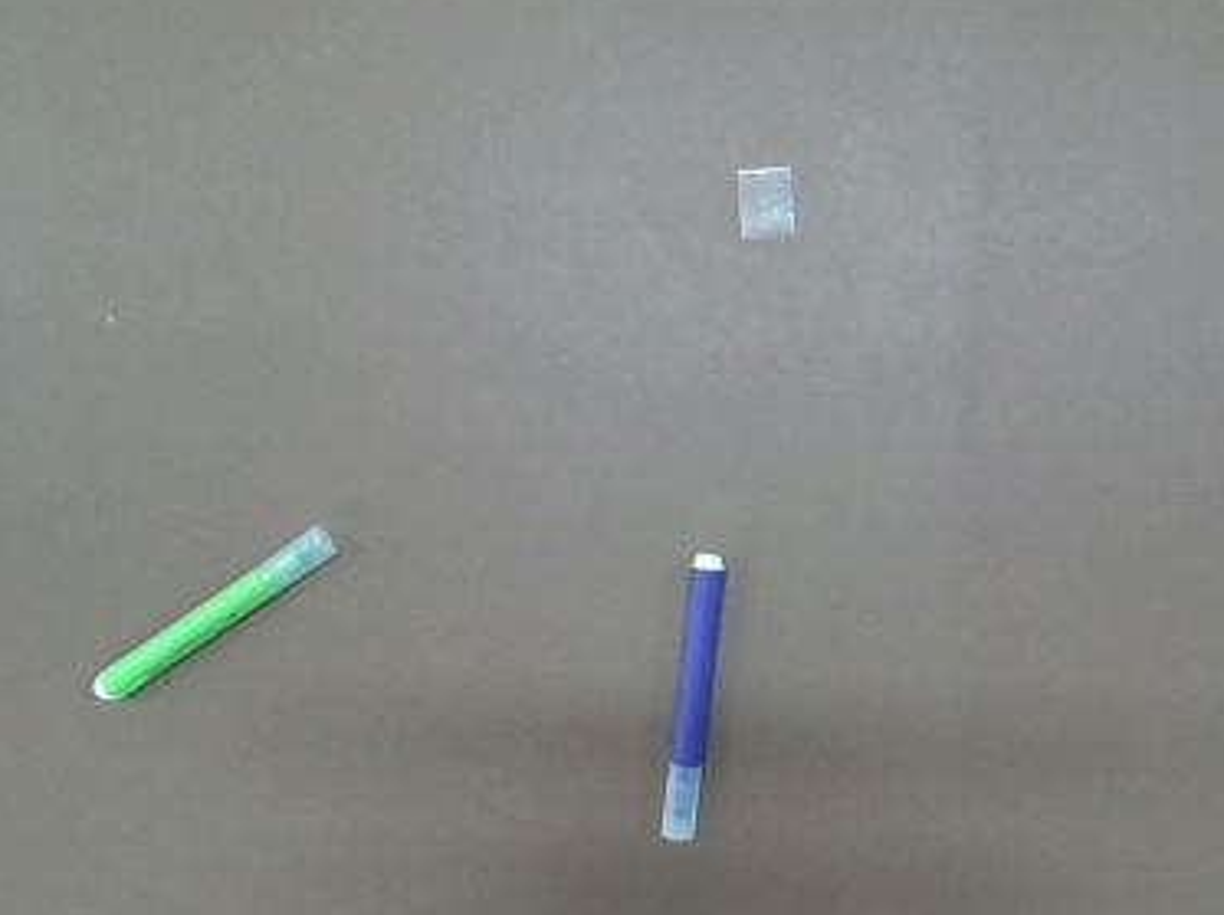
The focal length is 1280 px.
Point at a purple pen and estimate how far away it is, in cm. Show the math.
Position in the image: (707, 575)
Opposite edges: (678, 841), (710, 554)
Apparent span = √((710 - 678)² + (841 - 554)²) = 289 px
Real span ≈ 13.4 cm
Distance from the camera = focal length · real span / apparent span = 1280 · 13.4 / 289 = 59.3 cm
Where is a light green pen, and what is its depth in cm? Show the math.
Position in the image: (313, 549)
Opposite edges: (100, 694), (330, 537)
Apparent span = √((330 - 100)² + (694 - 537)²) = 278 px
Real span ≈ 13.3 cm
Distance from the camera = focal length · real span / apparent span = 1280 · 13.3 / 278 = 61.2 cm
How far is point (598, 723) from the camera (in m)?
0.589
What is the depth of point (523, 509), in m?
0.580
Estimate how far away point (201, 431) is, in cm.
58.3
